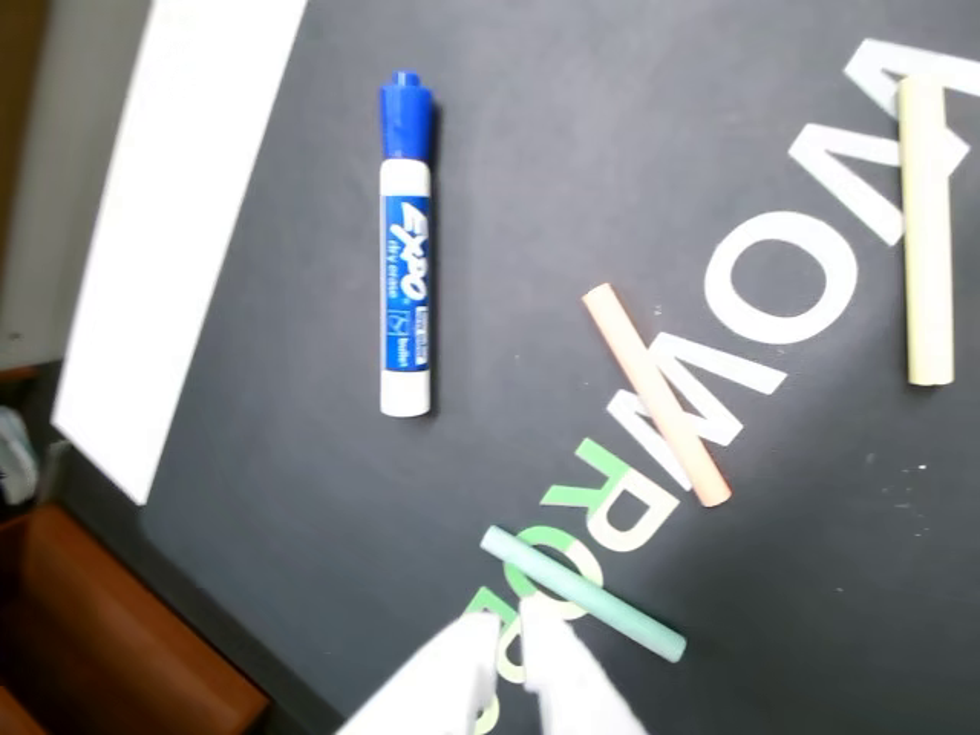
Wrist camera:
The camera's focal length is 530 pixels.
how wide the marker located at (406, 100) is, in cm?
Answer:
1.6 centimetres.
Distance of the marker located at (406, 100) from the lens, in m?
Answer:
0.179 metres.
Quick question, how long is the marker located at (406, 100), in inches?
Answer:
4.7 inches.
